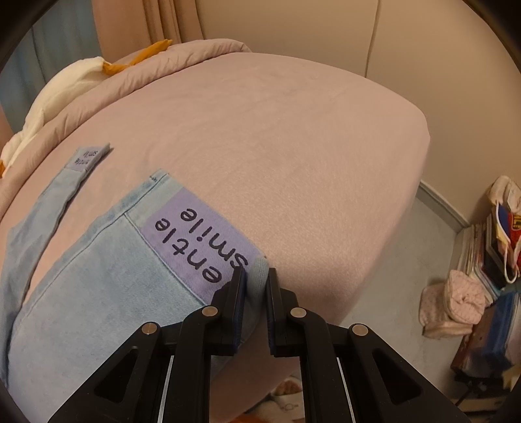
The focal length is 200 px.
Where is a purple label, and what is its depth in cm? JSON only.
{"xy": [199, 246], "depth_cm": 12.2}
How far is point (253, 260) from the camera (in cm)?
11.6
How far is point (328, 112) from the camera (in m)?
0.211
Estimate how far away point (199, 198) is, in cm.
14.2
